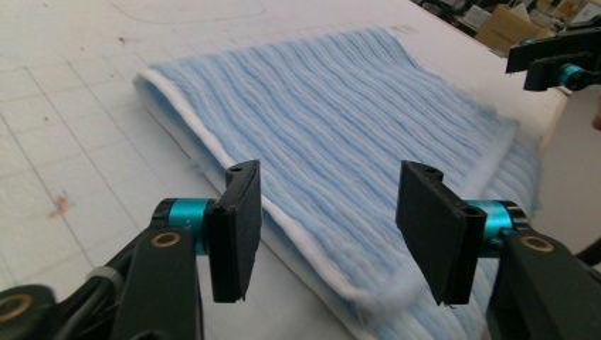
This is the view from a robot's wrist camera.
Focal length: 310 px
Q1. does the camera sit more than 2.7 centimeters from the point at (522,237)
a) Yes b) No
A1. a) Yes

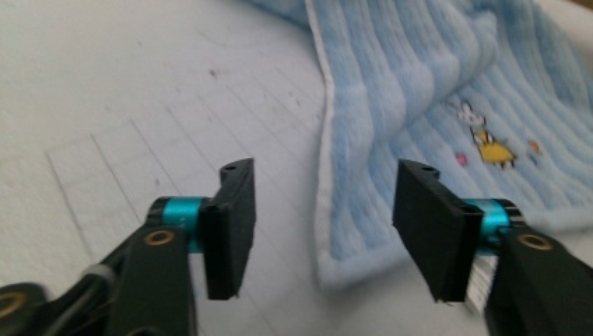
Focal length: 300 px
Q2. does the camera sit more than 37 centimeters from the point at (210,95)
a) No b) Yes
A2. a) No

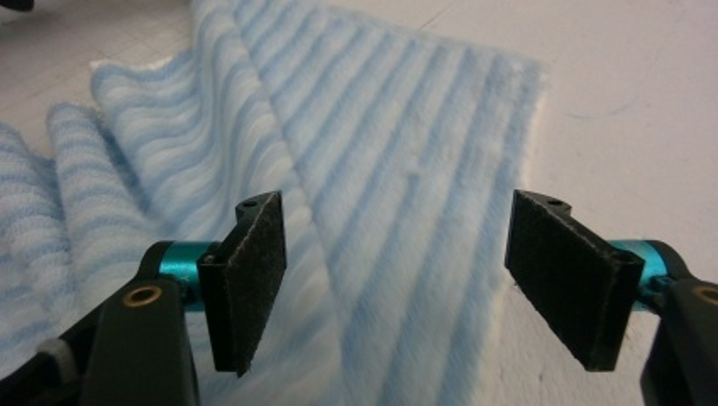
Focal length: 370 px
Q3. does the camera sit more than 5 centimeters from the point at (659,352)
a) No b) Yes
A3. b) Yes

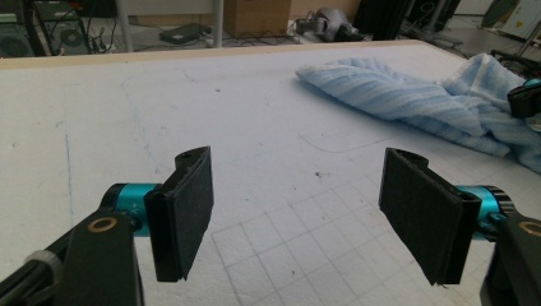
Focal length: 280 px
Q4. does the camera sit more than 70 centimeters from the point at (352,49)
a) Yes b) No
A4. b) No

